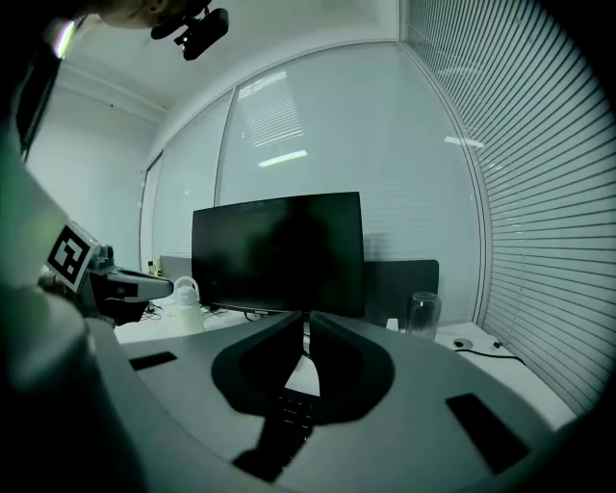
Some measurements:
Q: Between the spot at pixel (344, 149) and the spot at pixel (226, 123), how far is it (m)?
A: approx. 0.905 m
Q: Is the spot at pixel (344, 149) or is the spot at pixel (228, 249) the farther one from the camera?
A: the spot at pixel (344, 149)
Q: What distance separates the spot at pixel (346, 125) from the camera (m)?
A: approx. 0.526 m
Q: Which one is more distant from the lens: the spot at pixel (226, 123) or the spot at pixel (373, 134)?
A: the spot at pixel (226, 123)
Q: How far is the spot at pixel (360, 220) from me, looking through this camera (m)?
A: approx. 0.399 m
